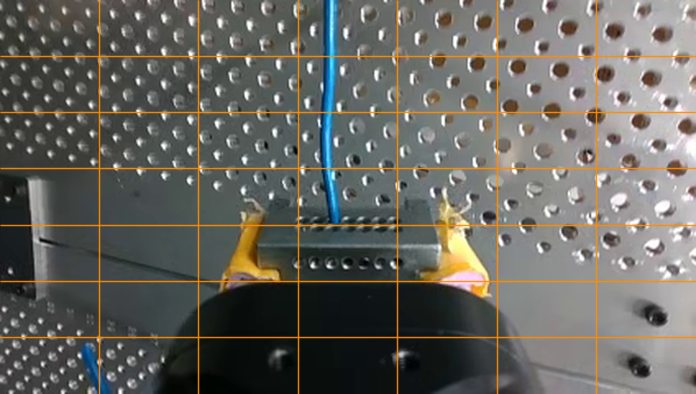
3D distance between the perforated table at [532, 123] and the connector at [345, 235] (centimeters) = 17.1
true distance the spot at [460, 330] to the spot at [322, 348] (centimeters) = 2.2
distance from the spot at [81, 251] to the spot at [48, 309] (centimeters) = 6.6
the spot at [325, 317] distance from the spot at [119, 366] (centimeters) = 36.5
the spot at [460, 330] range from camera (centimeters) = 7.9
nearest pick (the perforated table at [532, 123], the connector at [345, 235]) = connector
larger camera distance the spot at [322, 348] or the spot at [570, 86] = spot at [570, 86]
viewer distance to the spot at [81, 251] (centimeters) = 37.3
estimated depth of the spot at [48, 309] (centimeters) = 39.5
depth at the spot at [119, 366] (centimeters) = 38.3
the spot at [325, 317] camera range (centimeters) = 8.1
